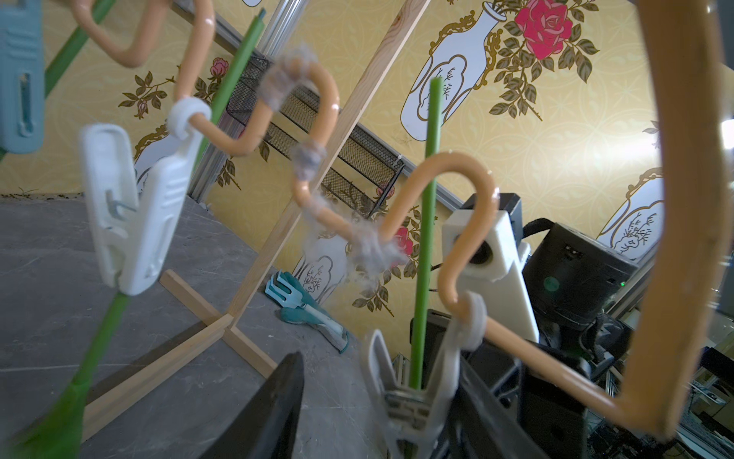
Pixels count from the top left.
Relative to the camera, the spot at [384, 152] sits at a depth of 638 millimetres.
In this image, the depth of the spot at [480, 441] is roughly 66 millimetres.
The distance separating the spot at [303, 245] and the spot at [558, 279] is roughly 637 millimetres.
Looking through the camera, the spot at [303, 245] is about 735 millimetres away.
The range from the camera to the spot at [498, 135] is 625 millimetres.
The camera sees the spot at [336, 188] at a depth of 702 millimetres.
